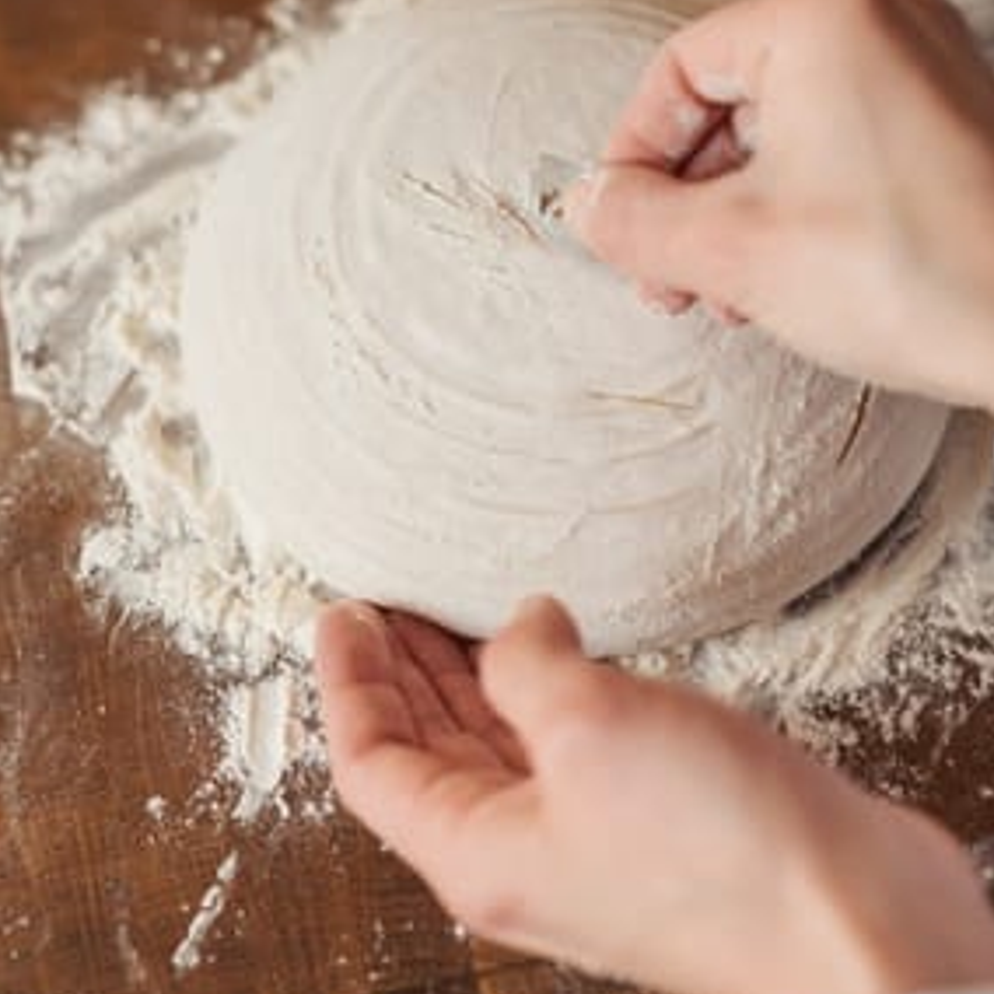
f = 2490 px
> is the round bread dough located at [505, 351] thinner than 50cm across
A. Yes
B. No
A. Yes
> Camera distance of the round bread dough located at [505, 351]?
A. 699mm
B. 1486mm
A. 699mm
